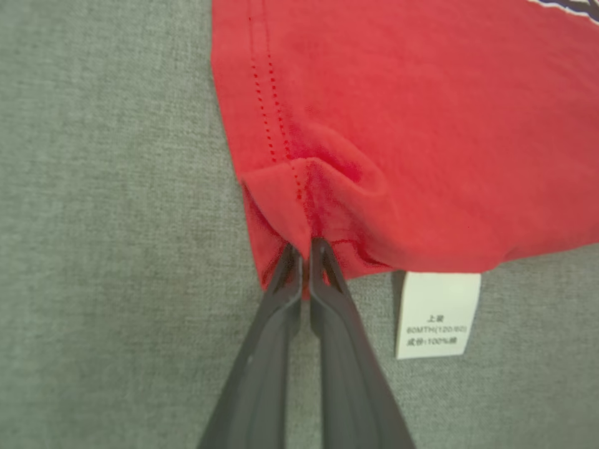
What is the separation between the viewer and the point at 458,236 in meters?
0.104

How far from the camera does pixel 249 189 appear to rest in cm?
9.0

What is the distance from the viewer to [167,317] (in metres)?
0.084

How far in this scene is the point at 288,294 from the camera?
0.075 m

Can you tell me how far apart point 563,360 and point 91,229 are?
6.44 inches

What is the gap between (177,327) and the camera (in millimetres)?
84

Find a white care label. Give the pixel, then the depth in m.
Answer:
(437, 314), 0.100 m

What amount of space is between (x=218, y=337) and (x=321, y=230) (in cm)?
4.3

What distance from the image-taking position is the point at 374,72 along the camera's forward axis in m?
0.108

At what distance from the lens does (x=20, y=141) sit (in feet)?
0.262

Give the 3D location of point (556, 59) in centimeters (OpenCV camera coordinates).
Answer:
(11.4, -7.3, 12.7)

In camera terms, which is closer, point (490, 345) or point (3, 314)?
point (3, 314)

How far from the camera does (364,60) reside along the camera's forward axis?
107 millimetres

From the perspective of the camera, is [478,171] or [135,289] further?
[478,171]

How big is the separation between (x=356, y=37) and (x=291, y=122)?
4.3 centimetres

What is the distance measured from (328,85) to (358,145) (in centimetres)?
2.3

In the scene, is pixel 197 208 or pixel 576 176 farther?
pixel 576 176

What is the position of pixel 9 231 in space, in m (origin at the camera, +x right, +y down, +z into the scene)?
(-0.076, 0.002, 0.078)
